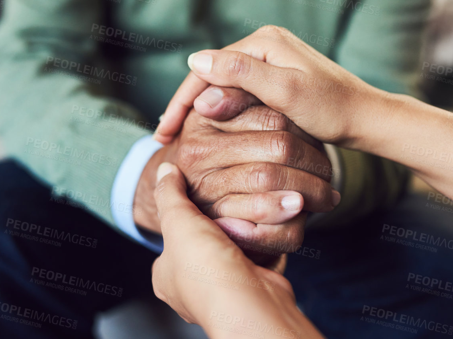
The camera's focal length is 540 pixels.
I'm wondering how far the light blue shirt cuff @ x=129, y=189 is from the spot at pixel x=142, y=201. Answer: Looks like 0.6 inches.
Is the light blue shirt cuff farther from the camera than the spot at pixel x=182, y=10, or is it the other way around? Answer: Probably the spot at pixel x=182, y=10.
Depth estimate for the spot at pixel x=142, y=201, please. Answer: 16.6 inches from the camera.
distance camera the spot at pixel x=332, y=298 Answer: I'd estimate 21.6 inches.
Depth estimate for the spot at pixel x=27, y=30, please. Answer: That's 20.5 inches.
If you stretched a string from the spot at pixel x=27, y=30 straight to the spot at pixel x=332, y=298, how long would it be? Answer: Roughly 15.6 inches in a straight line.
